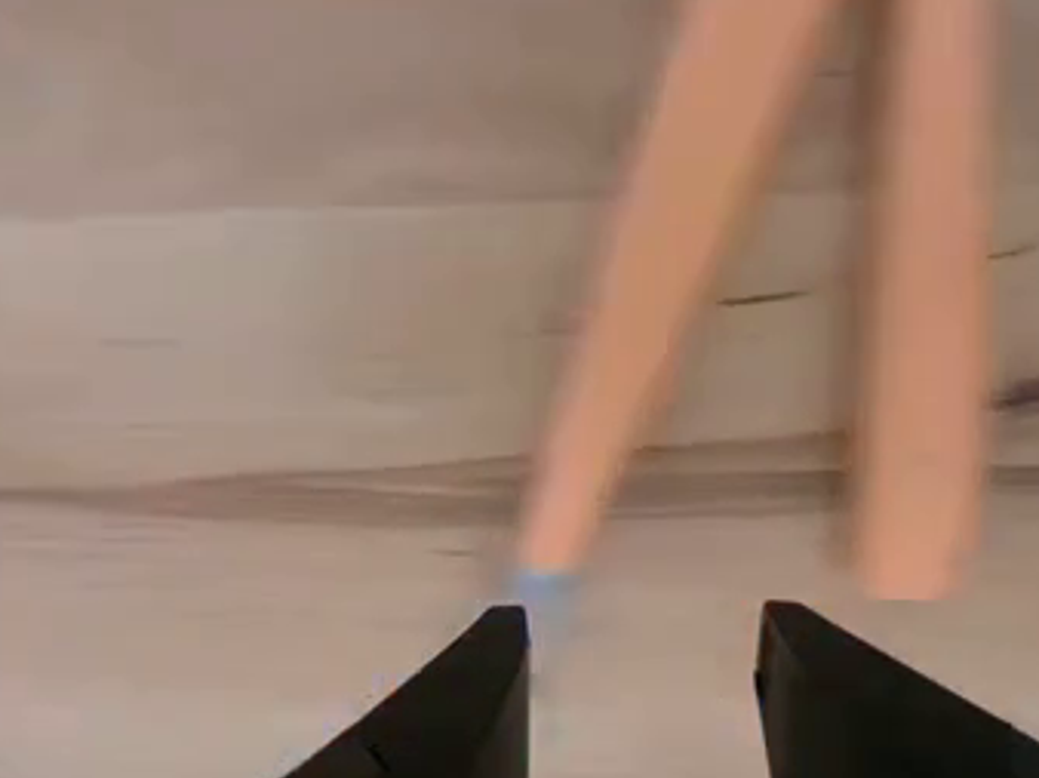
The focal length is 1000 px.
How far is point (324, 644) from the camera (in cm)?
18.7
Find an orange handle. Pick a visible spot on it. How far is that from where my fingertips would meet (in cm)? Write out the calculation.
Where the fingertips would meet: pixel (657, 641), depth: about 10.9 cm
Orange handle: pixel (926, 355), depth: about 15.1 cm
Ahead = object depth - fingertip depth = 15.1 - 10.9 = 4.2 cm
Right of the fingertips: about 4.5 cm
Down from the fingertips: about -3.6 cm
Straight-line distance = sqrt(ahead^2 + right^2 + down^2) = sqrt(4.2^2 + 4.5^2 + (-3.6)^2) = 7.1 cm
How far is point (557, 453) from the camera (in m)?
0.167
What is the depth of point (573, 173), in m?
0.154
